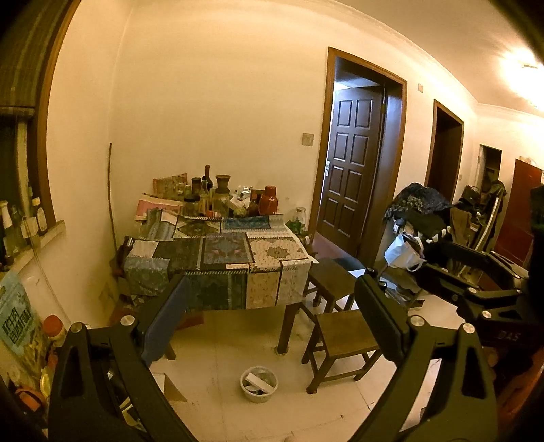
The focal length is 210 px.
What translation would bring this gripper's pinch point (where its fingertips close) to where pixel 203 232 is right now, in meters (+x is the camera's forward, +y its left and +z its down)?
(0.833, 0.324, 0.031)

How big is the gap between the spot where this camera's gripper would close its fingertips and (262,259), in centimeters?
69.1

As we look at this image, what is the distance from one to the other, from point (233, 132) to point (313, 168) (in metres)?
0.62

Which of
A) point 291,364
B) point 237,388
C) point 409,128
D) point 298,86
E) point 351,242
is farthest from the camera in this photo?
point 351,242

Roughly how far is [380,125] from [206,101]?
1.56 m

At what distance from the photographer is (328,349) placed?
696 millimetres

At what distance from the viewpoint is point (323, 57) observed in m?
1.14

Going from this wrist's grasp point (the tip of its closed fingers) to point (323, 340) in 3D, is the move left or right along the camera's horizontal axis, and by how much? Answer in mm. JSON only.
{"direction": "right", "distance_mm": 215}

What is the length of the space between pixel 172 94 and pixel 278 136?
2.463 ft

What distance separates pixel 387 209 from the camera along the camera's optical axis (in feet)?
5.64

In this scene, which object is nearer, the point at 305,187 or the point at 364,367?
the point at 364,367

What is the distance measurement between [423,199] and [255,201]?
4.837ft

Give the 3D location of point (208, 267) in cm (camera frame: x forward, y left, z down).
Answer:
(71.8, 22.9, 17.4)

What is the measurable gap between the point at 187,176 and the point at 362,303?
131.4 centimetres

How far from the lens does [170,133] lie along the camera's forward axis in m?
1.11

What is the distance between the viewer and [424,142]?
5.172ft

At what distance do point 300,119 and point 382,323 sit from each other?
141.4cm

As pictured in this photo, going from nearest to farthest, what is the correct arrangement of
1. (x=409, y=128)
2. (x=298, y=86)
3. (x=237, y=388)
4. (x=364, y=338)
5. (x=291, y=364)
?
(x=364, y=338) → (x=237, y=388) → (x=291, y=364) → (x=298, y=86) → (x=409, y=128)

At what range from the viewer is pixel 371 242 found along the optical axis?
198.2cm

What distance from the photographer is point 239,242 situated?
2.978ft

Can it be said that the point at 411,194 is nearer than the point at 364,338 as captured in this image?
No

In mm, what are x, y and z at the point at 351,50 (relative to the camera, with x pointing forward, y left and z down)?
(1130, -607, -1294)

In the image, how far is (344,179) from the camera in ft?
7.28

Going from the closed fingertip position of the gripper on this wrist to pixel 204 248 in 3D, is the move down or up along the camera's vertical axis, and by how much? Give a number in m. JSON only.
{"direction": "down", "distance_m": 0.087}

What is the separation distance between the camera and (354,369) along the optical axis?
98.7 centimetres

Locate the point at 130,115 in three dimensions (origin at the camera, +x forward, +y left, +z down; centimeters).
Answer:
(97.6, 89.3, -65.4)

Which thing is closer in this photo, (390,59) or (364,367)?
(364,367)
